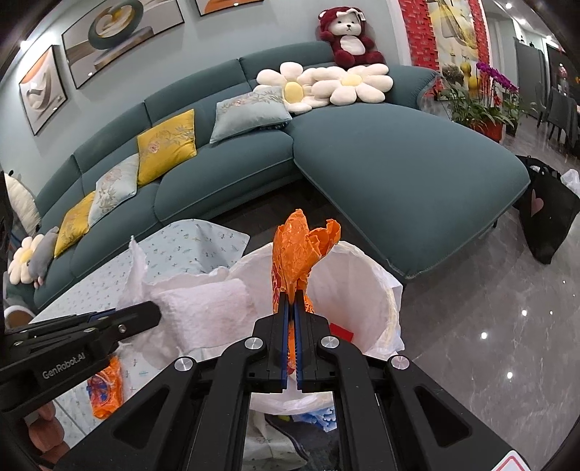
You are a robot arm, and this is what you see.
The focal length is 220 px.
The orange plastic bag at (299, 250) and the green sofa at (398, 174) are 52.0 cm apart.
The spot at (286, 304) and the spot at (160, 85) are 176.9 cm apart.
The spot at (104, 170) and the spot at (301, 250) are 169.3 cm apart.
The spot at (244, 93) and the spot at (385, 145) are 106.2 cm apart.
